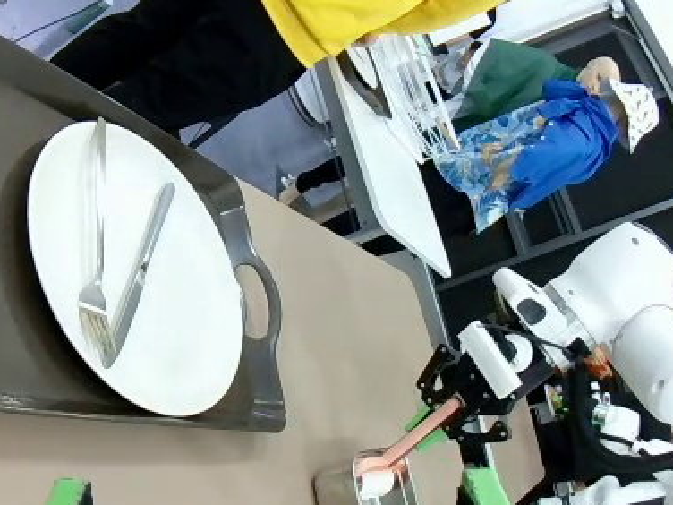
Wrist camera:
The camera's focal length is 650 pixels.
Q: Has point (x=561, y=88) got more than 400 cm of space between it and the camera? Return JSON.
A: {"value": false}
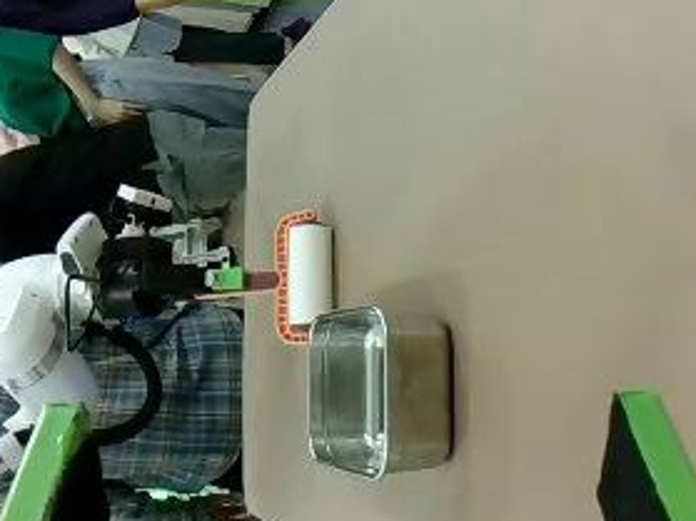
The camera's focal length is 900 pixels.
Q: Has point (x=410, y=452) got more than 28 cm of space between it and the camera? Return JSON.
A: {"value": true}
